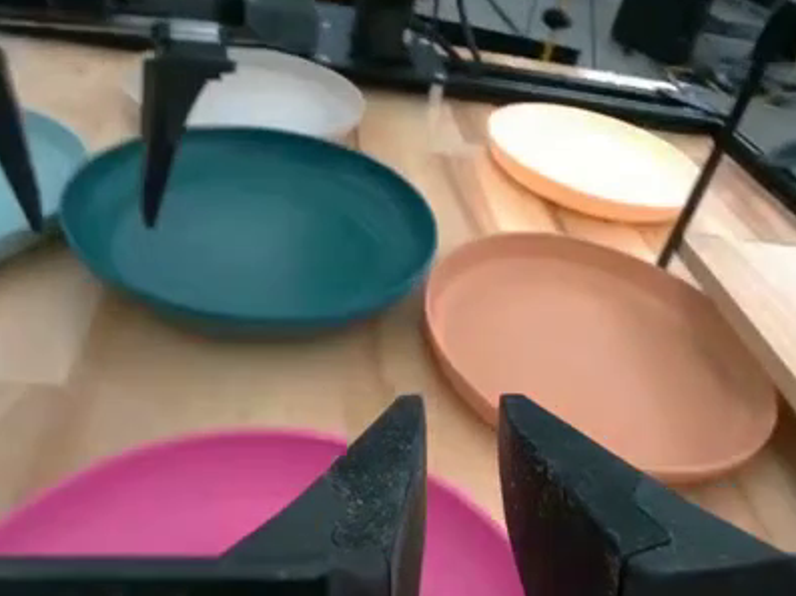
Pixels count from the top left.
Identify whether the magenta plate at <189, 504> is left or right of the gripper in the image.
Looks like left.
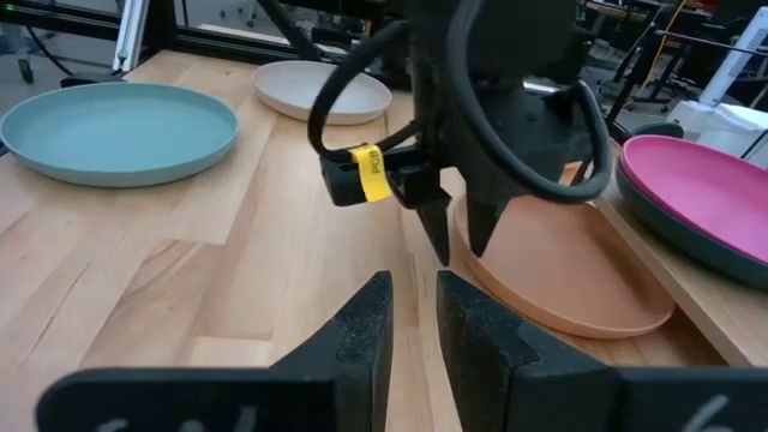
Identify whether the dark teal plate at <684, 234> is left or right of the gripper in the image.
Looks like right.
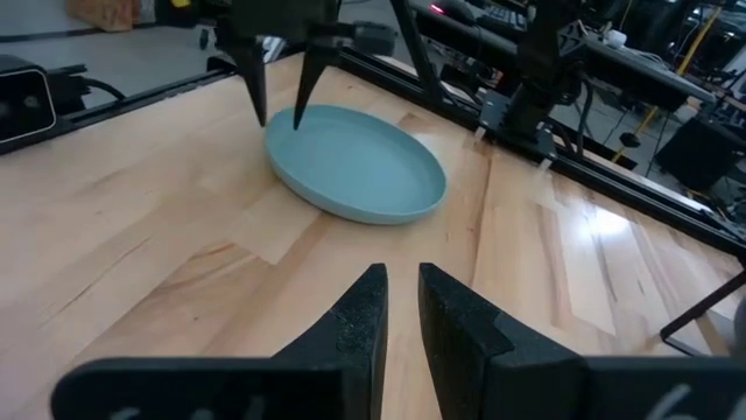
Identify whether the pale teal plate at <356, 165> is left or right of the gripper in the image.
Looks like left.
